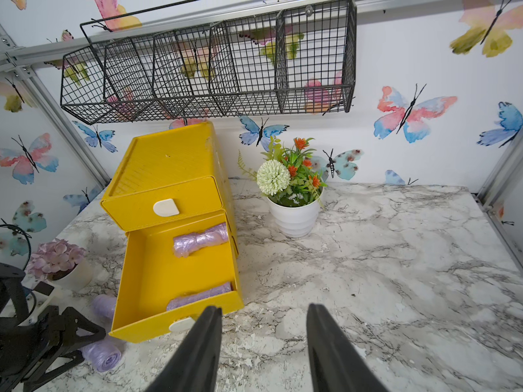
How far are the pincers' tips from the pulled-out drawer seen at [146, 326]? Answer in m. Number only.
0.296

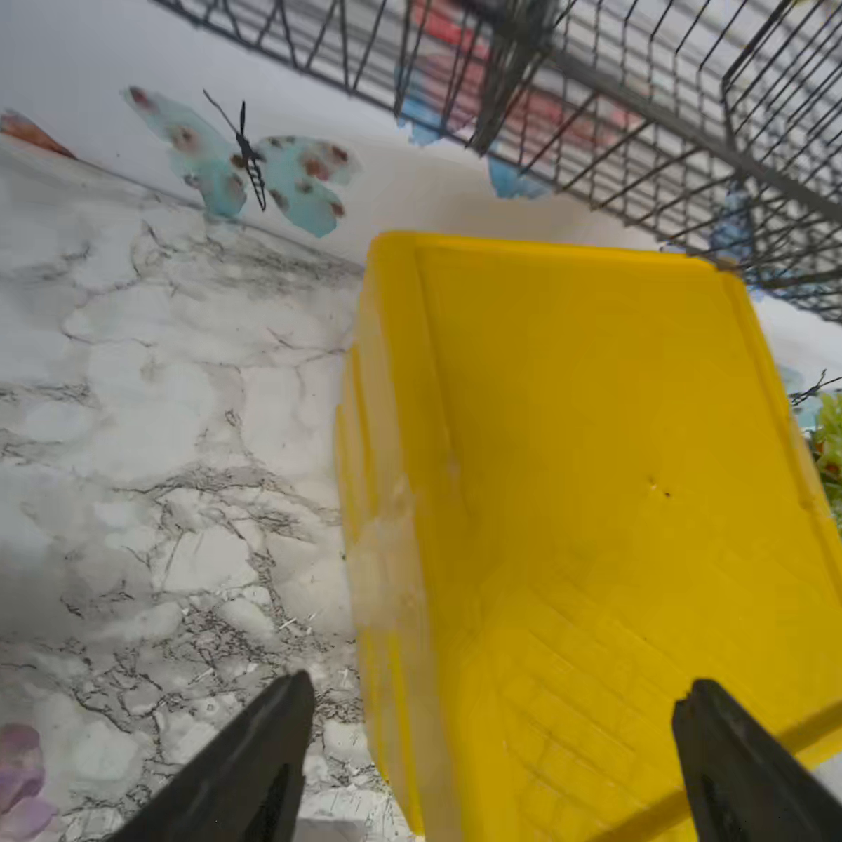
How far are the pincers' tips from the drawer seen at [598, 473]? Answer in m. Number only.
0.091

